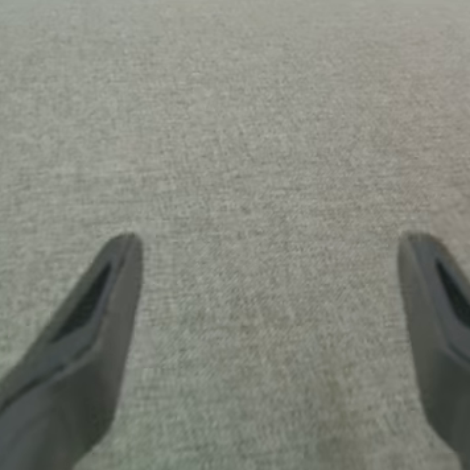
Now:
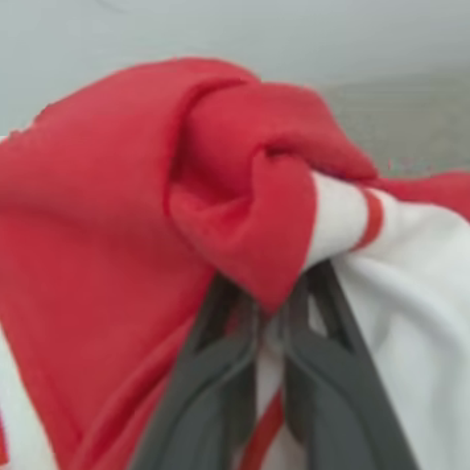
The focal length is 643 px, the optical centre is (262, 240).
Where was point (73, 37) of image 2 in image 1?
out of view
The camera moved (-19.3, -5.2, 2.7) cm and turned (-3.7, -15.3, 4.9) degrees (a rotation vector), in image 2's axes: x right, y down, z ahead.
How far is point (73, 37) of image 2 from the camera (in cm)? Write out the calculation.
Match in image 1: out of view, so can't triangulate
Estimated depth ~ 42.1 cm
